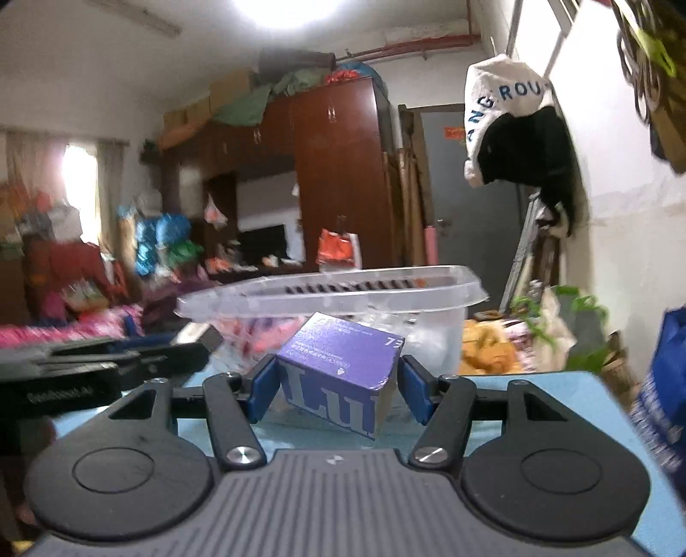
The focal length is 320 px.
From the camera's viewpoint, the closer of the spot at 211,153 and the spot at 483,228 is the spot at 483,228.
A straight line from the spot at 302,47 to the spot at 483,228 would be 9 feet long.
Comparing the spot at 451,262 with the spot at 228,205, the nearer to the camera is the spot at 451,262.
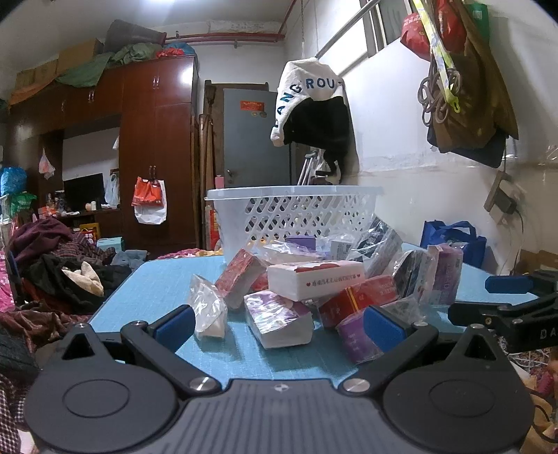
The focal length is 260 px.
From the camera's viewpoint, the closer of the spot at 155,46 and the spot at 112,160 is the spot at 155,46.
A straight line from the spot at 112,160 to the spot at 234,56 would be 6 feet long.
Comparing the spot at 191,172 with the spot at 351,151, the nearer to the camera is the spot at 351,151.
